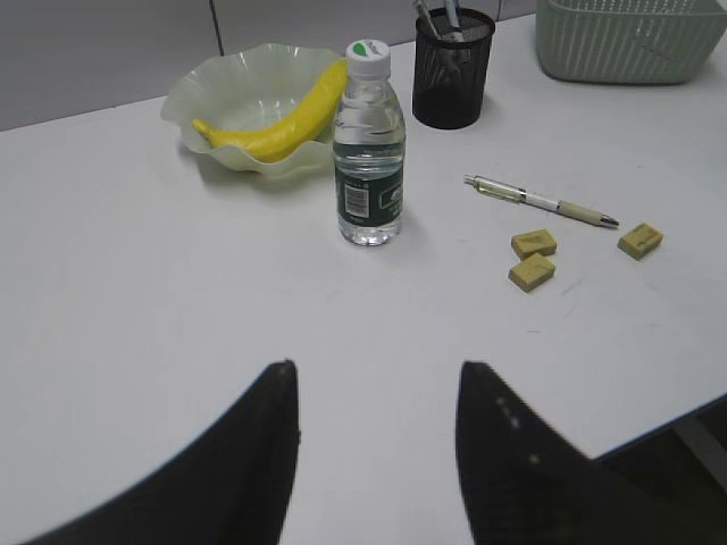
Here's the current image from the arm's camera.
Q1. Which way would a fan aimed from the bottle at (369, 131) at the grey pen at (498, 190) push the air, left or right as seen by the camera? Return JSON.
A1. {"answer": "right"}

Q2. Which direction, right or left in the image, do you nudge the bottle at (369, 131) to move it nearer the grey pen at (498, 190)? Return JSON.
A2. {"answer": "right"}

